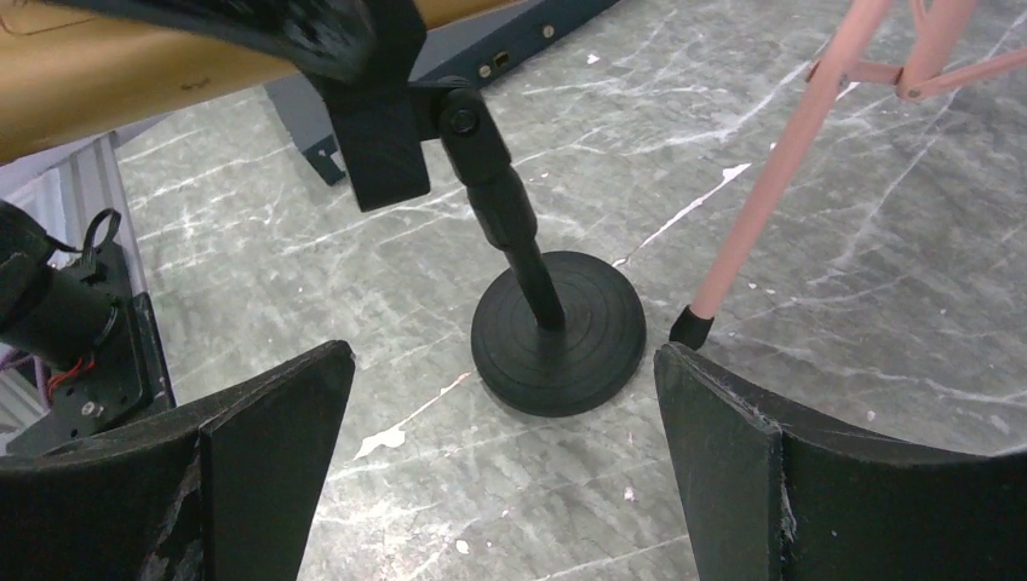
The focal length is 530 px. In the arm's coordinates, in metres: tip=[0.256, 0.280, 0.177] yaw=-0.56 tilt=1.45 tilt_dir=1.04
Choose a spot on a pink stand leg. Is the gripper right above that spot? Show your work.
Pink stand leg: at (818, 108)
Going straight down, the gripper lands at: (589, 484)
Offset right in the image ≈ 0.126 m
Offset up in the image ≈ 0.124 m
Image right, in the arm's axes = (cos(yaw), sin(yaw)) = (cos(-0.56), sin(-0.56)) = (0.847, -0.531)
Image up, in the arm's axes = (-sin(yaw), cos(yaw)) = (0.531, 0.847)
Move = offset right * image right + offset up * image up = 0.126 * (0.847, -0.531) + 0.124 * (0.531, 0.847) = (0.173, 0.038) m
New position = tip + move = (0.256, 0.280) + (0.173, 0.038) = (0.429, 0.318) m
Distance to move = sqrt(0.173^2 + 0.038^2) = 0.177 m
Lined up (within 0.02 m)? 0.177 >= 0.02, so no
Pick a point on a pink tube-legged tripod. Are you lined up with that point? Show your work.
Pink tube-legged tripod: at (918, 79)
Going straight down, the gripper lands at: (589, 484)
Offset right in the image ≈ 0.217 m
Offset up in the image ≈ 0.206 m
Image right, in the arm's axes = (cos(yaw), sin(yaw)) = (cos(-0.56), sin(-0.56)) = (0.847, -0.531)
Image up, in the arm's axes = (-sin(yaw), cos(yaw)) = (0.531, 0.847)
Move = offset right * image right + offset up * image up = 0.217 * (0.847, -0.531) + 0.206 * (0.531, 0.847) = (0.293, 0.059) m
New position = tip + move = (0.256, 0.280) + (0.293, 0.059) = (0.549, 0.339) m
Distance to move = sqrt(0.293^2 + 0.059^2) = 0.299 m
Lined up (within 0.02 m)? 0.299 >= 0.02, so no
